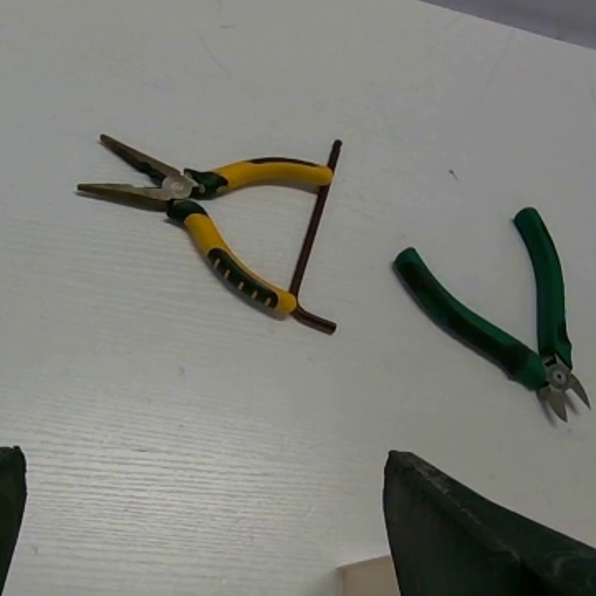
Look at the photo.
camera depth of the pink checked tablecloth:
not in frame
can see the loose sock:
no
